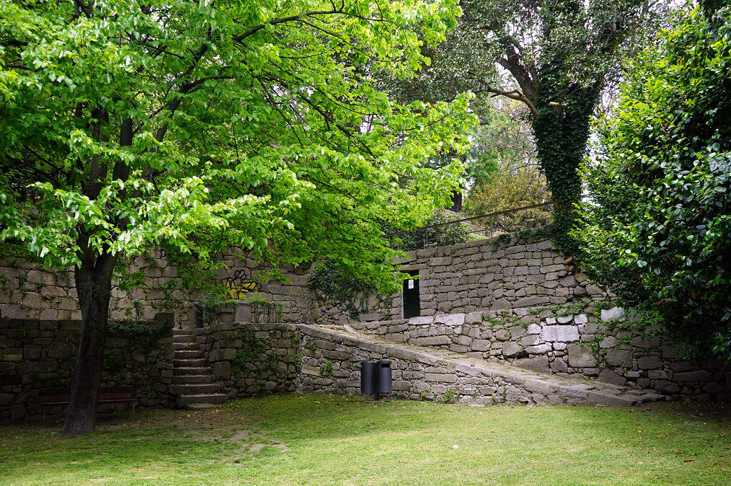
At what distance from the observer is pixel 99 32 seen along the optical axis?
247 inches

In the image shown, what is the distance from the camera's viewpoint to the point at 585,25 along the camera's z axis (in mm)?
13558

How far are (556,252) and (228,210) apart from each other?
32.6 feet

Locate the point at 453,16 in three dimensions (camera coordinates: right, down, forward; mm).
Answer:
(1348, -3448, 8377)

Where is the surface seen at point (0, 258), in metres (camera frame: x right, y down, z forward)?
(-9.32, 0.40, 14.01)

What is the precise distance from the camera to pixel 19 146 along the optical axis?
721 cm

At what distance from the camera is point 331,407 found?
38.2 feet

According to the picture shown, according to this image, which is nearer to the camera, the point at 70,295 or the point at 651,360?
the point at 651,360

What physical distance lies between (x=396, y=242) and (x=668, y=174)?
505 cm

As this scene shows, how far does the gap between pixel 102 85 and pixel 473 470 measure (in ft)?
20.7

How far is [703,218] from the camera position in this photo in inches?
242

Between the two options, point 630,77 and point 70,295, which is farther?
point 70,295

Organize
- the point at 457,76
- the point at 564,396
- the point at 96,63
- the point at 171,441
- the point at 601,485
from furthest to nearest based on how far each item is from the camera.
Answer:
the point at 457,76
the point at 564,396
the point at 171,441
the point at 96,63
the point at 601,485

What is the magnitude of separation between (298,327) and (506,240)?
20.0 feet

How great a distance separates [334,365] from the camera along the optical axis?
44.4 feet

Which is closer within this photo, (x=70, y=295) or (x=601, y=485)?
(x=601, y=485)

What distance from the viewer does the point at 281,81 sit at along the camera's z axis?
8.56 m

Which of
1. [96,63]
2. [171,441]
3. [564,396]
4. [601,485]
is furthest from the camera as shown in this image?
[564,396]

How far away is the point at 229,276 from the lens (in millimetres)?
18812

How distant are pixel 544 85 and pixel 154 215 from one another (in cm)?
1139

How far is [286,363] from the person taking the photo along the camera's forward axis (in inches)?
554

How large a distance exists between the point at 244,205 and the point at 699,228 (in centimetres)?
525

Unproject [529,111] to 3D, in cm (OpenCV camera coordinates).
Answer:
(545, -437, 1824)
